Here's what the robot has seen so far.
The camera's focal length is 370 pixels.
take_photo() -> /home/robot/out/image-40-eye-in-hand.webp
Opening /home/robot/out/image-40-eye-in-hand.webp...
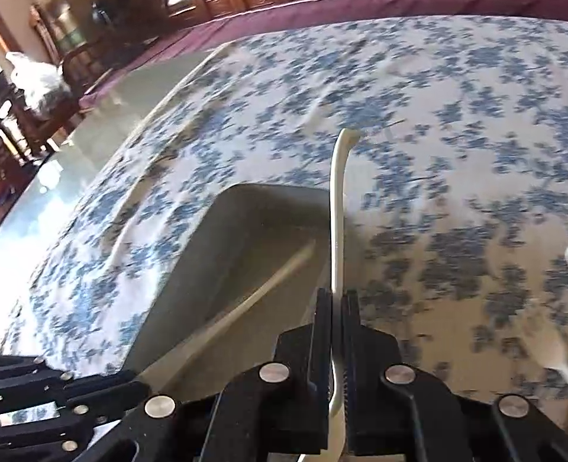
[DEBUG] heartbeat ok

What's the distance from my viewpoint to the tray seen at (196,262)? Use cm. Approx. 29.1 cm
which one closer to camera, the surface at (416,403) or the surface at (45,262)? The surface at (416,403)
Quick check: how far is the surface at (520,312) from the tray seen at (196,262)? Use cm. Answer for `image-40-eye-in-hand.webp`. Approx. 24.5 cm
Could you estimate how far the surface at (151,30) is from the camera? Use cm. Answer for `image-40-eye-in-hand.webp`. Approx. 168.4 cm
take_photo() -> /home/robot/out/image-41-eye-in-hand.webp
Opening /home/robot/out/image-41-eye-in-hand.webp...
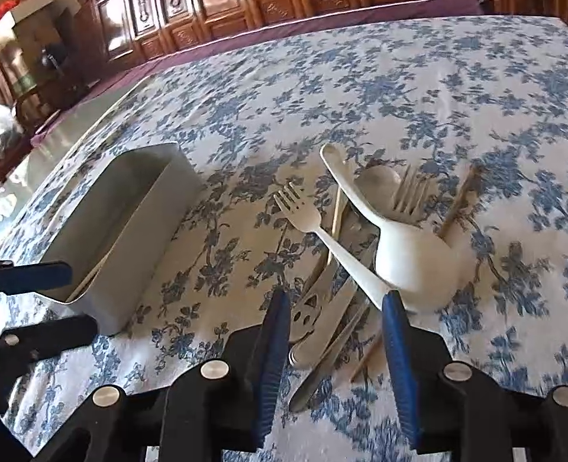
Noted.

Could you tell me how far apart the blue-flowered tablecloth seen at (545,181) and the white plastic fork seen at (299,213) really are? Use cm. Approx. 21.7 cm
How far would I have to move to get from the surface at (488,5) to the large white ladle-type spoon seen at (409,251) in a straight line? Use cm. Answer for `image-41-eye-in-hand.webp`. Approx. 103.4 cm
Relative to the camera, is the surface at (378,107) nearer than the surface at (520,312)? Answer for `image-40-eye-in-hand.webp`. No
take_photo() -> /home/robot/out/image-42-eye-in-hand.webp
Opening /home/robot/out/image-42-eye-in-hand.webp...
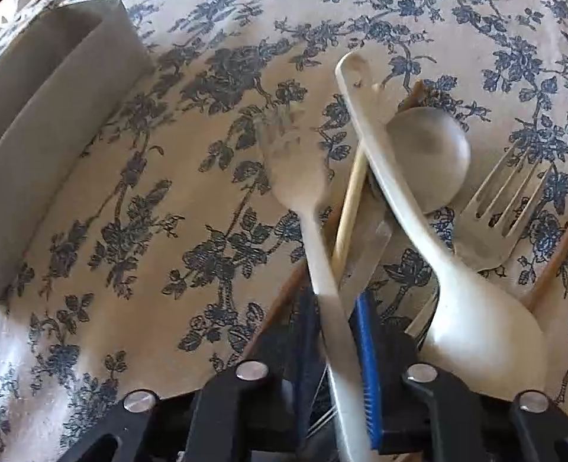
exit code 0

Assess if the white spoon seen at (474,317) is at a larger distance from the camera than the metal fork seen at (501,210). No
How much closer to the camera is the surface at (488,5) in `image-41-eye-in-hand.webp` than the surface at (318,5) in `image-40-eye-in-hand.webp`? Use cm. 25.3 cm
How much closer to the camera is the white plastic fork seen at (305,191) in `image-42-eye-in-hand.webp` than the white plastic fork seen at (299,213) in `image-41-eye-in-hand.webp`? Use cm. 16.0 cm
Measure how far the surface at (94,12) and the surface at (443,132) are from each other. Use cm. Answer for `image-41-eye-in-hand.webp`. Approx. 209.4 cm
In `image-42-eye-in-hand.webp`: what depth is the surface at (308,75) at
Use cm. Approx. 19.3 cm
